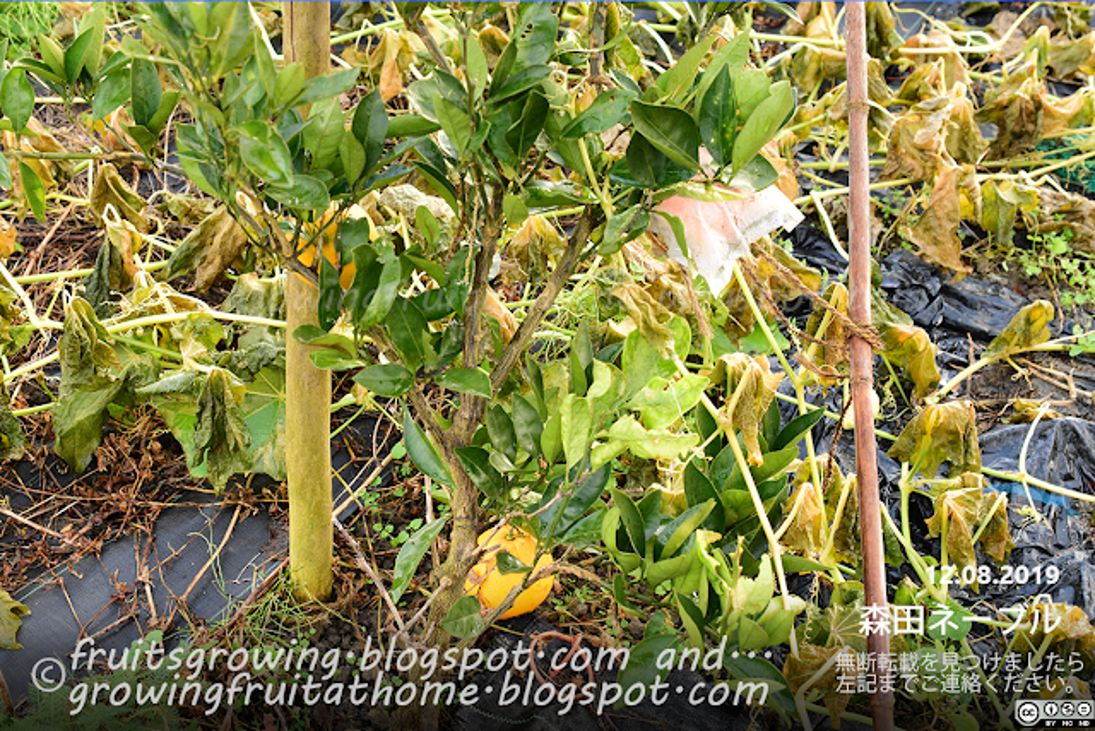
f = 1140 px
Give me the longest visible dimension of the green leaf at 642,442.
Around 2.9 inches.

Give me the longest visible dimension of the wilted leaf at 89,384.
Around 6.7 inches.

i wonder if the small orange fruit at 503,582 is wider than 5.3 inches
No.

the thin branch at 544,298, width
Around 0.5 inches.

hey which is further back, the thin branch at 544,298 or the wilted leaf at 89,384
The wilted leaf.

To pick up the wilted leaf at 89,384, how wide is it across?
Around 3.5 inches.

